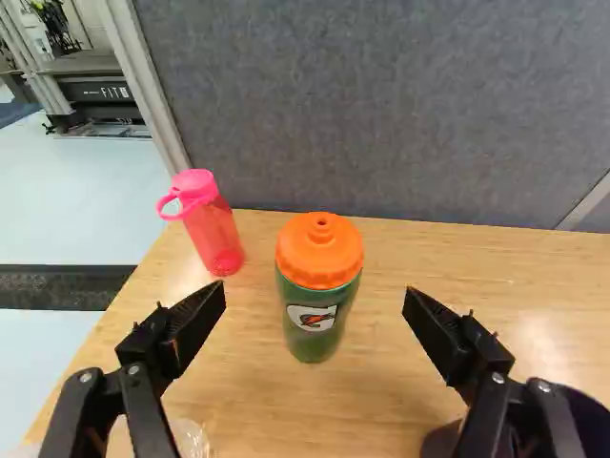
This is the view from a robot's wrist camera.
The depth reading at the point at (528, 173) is 426 millimeters.
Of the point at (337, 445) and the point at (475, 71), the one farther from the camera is the point at (475, 71).
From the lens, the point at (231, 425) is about 250 millimeters away.
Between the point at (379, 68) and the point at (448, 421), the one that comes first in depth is the point at (448, 421).
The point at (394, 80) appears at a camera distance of 338 millimeters.
